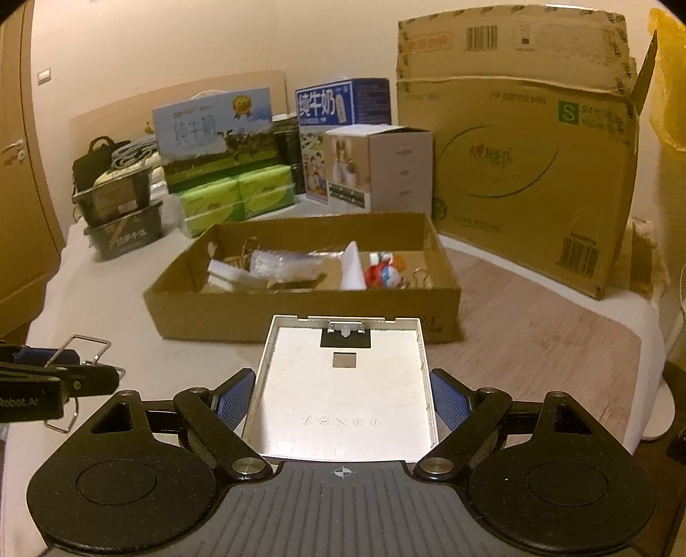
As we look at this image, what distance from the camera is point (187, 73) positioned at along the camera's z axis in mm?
1301

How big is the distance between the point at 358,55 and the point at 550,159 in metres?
1.281

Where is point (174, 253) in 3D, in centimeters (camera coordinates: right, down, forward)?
(-32.8, -8.5, 56.1)

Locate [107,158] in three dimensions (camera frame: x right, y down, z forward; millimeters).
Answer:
(-1144, -671, 1135)

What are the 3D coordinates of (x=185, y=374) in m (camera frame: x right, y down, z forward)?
(-0.162, 0.080, 0.294)

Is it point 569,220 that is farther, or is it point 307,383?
point 569,220

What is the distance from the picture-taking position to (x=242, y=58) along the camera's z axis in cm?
143.6

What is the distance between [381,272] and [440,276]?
0.068 m

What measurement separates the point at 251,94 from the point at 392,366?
0.703m

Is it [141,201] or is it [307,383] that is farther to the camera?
[141,201]

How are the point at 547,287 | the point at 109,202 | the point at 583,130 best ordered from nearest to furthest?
the point at 583,130
the point at 547,287
the point at 109,202

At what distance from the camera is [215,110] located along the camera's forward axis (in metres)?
0.572

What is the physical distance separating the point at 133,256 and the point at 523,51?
785 mm

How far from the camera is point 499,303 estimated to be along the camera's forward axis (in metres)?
0.359

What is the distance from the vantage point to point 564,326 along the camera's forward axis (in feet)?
1.013

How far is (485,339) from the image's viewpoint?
1.017ft

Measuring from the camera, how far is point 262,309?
0.986 feet

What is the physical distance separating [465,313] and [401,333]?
0.221 meters

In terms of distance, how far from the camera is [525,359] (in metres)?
0.279

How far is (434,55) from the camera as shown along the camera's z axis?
0.387 m

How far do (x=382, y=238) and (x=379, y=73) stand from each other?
110.7 cm

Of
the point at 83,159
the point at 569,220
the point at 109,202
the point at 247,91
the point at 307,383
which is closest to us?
the point at 307,383

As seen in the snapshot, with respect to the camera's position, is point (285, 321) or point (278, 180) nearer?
point (285, 321)
